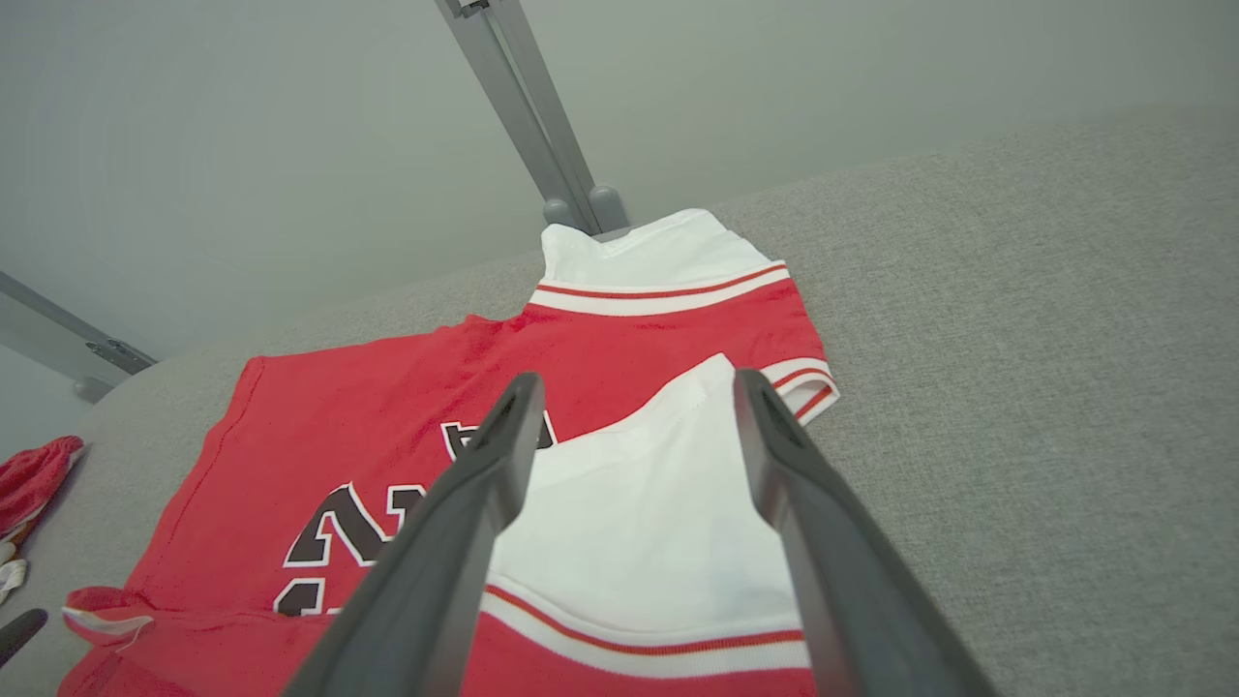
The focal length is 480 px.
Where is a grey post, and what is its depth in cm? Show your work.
Pixel: (524, 96)
Edges: (505, 127), (560, 99)
Span in the image = √((560 − 505)² + (127 − 99)²) = 62 px
Physical span ≈ 7.6 cm
Distance from the camera = focal length × physical span / span in the image = 480 × 7.6 / 62 = 58.8 cm
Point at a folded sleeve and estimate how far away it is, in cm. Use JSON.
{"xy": [640, 524], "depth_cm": 20.0}
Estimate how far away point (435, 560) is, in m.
0.07
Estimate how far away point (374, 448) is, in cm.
28.7
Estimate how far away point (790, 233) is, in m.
0.30
